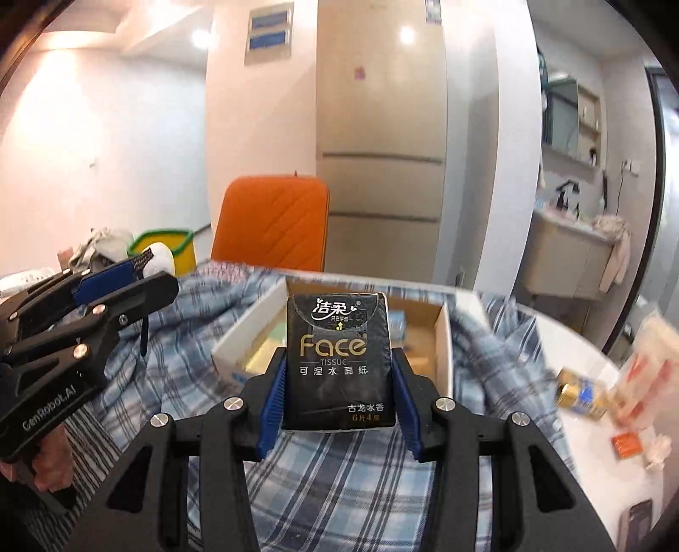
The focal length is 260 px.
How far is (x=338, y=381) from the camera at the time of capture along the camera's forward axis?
10.2 cm

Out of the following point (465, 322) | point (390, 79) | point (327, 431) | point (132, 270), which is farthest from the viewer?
point (390, 79)

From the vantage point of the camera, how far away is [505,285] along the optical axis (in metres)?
1.125

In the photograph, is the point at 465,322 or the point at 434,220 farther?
the point at 434,220

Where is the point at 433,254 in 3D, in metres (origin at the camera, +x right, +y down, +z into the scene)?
(0.400, -0.133, 1.051)

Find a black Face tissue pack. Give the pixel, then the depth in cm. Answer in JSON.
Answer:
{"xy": [338, 361], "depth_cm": 10.6}

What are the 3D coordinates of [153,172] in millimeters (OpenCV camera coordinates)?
(-2024, -1244, 2122)

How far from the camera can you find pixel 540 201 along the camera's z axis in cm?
123.0

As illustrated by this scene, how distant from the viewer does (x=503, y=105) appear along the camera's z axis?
0.744 m

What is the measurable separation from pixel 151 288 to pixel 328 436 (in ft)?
0.627

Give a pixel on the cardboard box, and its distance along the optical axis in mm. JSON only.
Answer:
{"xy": [444, 336], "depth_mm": 285}

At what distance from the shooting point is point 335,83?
782 millimetres

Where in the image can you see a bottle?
(582, 395)

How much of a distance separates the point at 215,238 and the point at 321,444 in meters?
0.650

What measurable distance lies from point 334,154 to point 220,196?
104.8 cm

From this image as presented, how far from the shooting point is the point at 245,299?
39.2 cm

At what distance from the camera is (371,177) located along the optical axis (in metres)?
0.945

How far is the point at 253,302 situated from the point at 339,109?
83.8 centimetres

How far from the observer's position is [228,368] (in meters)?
0.240

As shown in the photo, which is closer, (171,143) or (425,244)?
(425,244)
